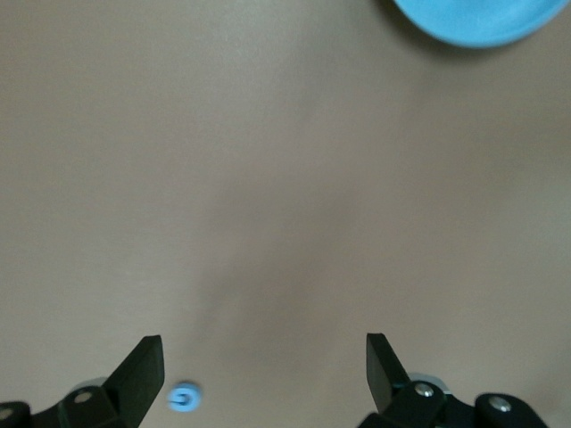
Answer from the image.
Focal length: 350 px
the blue plate at (460, 22) horizontal side vs hand ... Right.
the blue plate at (460, 22) approach depth from the jaw tips ... 159mm.
gripper line to the blue plate at (460, 22), vertical (wrist cam) ... Up 211mm.
